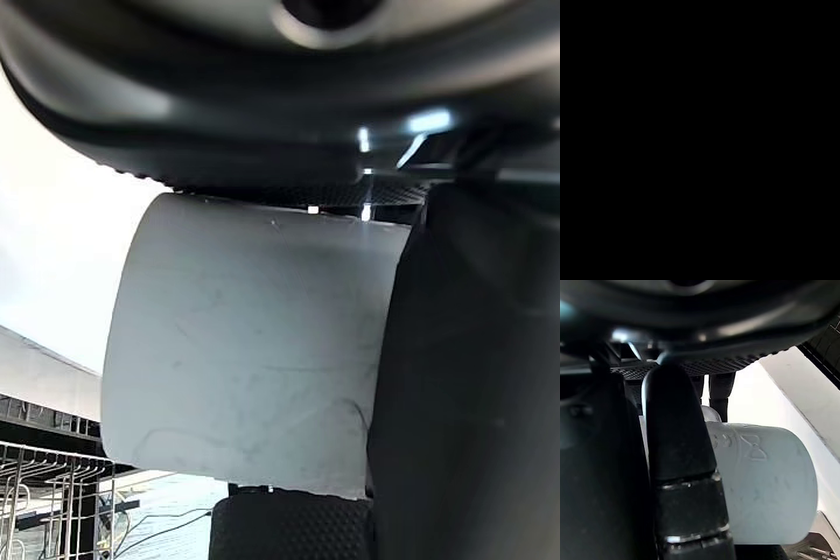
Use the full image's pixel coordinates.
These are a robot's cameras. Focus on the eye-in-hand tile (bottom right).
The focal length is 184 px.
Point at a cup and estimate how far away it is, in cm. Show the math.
Location: (764, 485)
Opposite edges: (755, 425), (783, 545)
Apparent span = √((783 − 755)² + (545 − 425)²) = 123 px
Actual span ≈ 4.9 cm
Distance from the camera = focal length × actual span / apparent span = 184 × 4.9 / 123 = 7.3 cm
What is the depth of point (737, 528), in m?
0.072
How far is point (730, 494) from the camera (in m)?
0.073
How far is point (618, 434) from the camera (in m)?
0.049
